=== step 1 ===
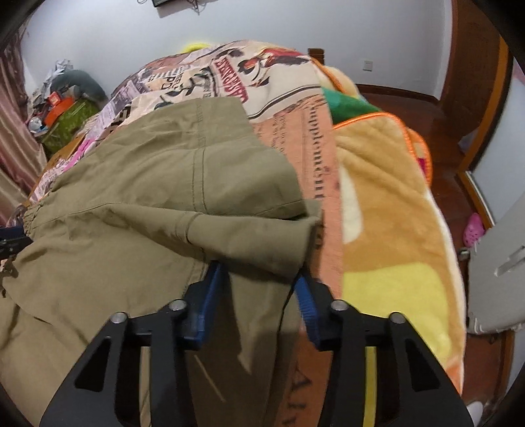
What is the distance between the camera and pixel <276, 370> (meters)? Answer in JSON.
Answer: {"estimate_m": 0.091}
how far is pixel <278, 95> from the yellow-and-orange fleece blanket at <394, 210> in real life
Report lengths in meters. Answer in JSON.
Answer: {"estimate_m": 0.224}
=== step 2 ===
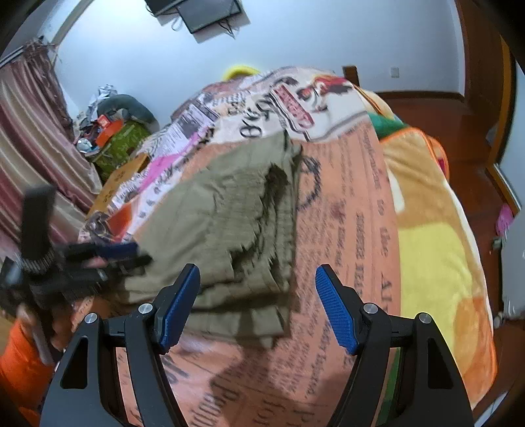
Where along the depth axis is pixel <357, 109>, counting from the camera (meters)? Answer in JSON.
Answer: {"estimate_m": 0.335}
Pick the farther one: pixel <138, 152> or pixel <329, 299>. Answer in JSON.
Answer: {"estimate": "pixel <138, 152>"}
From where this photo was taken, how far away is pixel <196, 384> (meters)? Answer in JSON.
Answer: {"estimate_m": 0.111}
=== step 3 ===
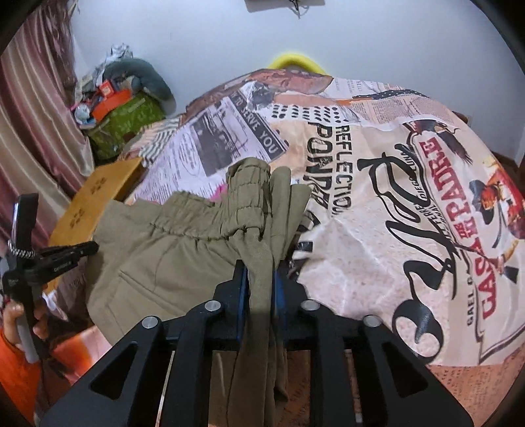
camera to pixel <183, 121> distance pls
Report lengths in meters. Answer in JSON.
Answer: {"estimate_m": 0.443}
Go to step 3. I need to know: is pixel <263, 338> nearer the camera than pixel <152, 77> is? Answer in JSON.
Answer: {"estimate": true}
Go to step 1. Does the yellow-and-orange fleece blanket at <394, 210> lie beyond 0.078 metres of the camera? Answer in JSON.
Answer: {"estimate": true}
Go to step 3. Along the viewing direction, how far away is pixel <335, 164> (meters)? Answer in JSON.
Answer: {"estimate_m": 0.259}
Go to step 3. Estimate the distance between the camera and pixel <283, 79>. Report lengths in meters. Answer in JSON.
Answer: {"estimate_m": 0.369}
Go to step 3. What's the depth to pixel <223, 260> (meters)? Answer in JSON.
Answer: {"estimate_m": 0.161}
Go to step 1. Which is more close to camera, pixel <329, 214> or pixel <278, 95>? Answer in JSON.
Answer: {"estimate": "pixel <329, 214>"}
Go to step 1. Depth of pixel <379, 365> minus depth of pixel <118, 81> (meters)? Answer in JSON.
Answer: {"estimate_m": -1.004}
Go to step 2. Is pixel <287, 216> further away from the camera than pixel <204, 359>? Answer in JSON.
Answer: {"estimate": true}
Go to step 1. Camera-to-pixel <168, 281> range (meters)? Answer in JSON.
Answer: {"estimate_m": 0.118}
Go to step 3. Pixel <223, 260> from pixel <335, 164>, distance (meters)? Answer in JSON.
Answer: {"estimate_m": 0.200}
